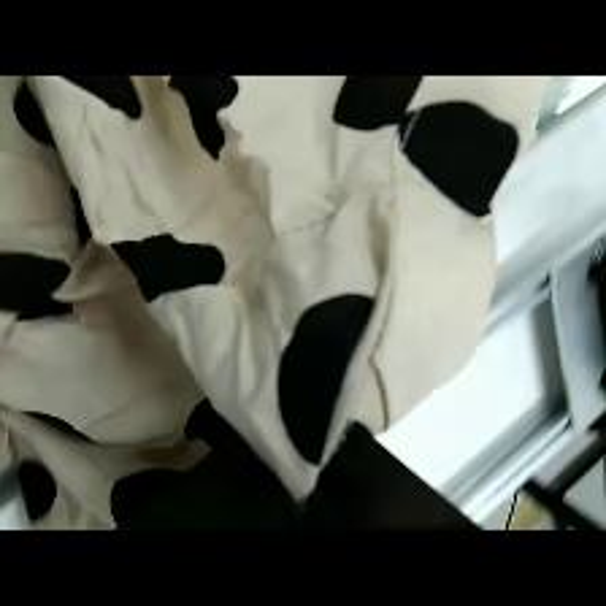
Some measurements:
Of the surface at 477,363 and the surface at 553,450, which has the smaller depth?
surface at 477,363
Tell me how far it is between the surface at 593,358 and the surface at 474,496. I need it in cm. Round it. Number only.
14
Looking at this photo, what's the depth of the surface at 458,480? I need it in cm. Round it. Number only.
47
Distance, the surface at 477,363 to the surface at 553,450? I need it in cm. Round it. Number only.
13
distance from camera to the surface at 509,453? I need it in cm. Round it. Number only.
49
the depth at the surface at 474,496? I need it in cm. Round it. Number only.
48
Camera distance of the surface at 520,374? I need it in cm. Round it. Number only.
47
